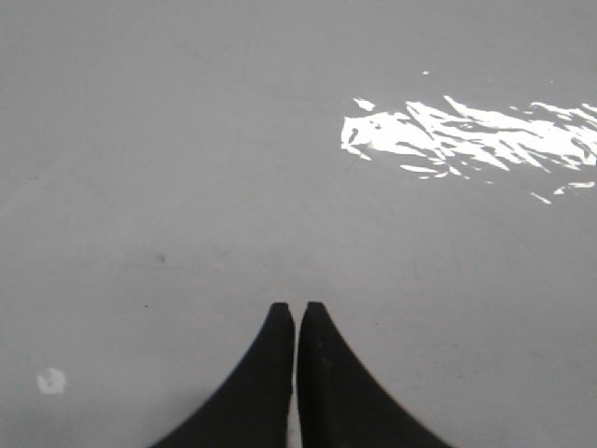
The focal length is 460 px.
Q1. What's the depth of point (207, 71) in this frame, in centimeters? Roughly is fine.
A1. 19 cm

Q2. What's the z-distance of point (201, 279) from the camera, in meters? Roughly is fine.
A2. 0.17 m

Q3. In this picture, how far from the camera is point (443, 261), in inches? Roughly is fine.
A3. 7 in

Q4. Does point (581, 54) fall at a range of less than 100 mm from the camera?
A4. no

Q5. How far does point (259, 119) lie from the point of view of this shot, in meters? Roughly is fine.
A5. 0.18 m

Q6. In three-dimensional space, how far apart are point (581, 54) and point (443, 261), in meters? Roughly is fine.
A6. 0.10 m

